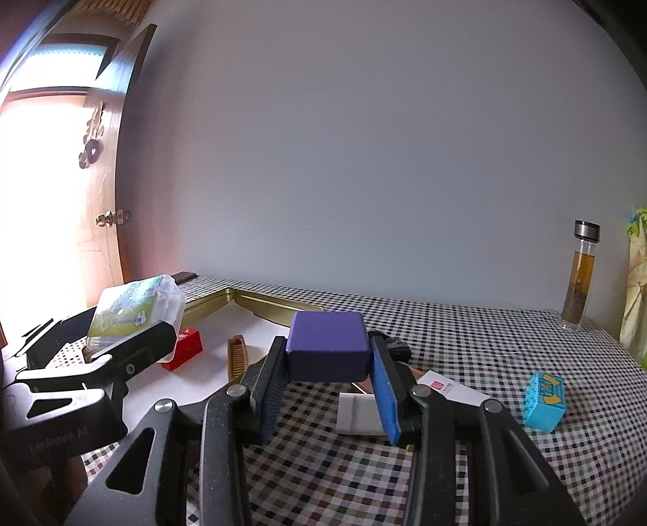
Prompt: the purple block, width
Response: Roughly 37 mm

Prompt: What's the camera's distance to the purple block?
Response: Roughly 106 mm

